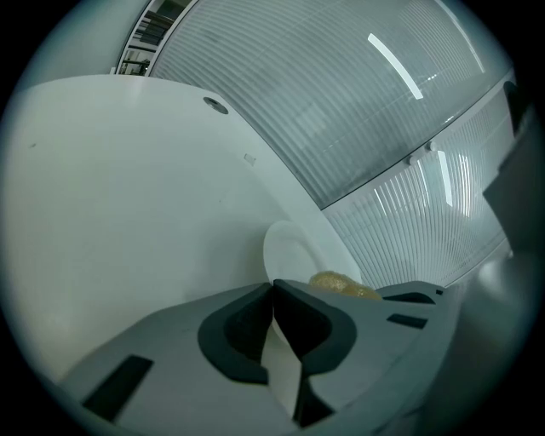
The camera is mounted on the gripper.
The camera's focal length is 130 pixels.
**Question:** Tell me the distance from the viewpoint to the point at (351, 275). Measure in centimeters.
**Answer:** approx. 32.9 cm

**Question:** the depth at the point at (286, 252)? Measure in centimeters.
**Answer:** approx. 15.7 cm

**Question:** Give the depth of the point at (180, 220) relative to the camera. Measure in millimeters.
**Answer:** approx. 86 mm

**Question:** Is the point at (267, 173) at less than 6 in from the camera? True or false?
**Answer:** false

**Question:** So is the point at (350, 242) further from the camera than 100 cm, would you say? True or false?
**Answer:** false

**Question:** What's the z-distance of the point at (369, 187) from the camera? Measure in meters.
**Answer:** approx. 0.339 m

